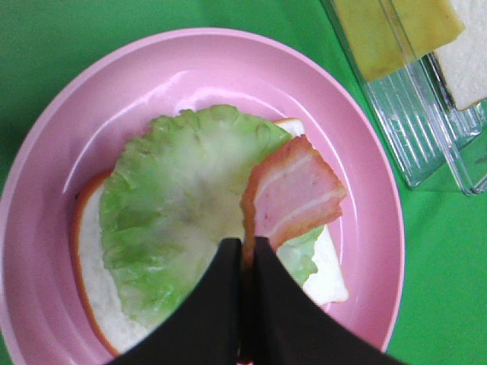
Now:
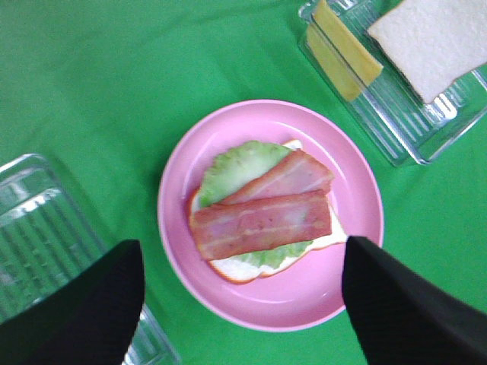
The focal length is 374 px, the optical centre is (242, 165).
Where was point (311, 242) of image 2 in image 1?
hidden
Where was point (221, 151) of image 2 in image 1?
[165, 112]
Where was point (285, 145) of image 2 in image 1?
[280, 125]
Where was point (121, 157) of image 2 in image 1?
out of view
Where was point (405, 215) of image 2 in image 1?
[415, 263]
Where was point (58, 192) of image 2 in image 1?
out of view
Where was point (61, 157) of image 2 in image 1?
out of view
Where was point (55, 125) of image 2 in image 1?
out of view
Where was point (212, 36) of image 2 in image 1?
out of view
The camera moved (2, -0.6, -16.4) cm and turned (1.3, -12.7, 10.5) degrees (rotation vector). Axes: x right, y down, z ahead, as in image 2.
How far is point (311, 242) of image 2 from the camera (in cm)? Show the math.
Match in image 1: hidden, so can't triangulate
Depth by eye: about 34.6 cm
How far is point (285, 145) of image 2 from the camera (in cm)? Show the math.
Match in image 1: (280, 125)
Lens distortion: small
Corrected for the turn = (280, 125) rotated by (-1.3, 12.7, -10.5) degrees = (359, 118)
Parallax in x = 359 - 285 = 74 px
Pixels from centre = 359 - 242 = 117 px
Depth = (focal length * move right - pixels from centre * move ahead) / parallax = (374 * 2 - 117 * (-16.4)) / 74 = (748 - (-1918.8)) / 74 = 2666.8 / 74 = 36.0 cm
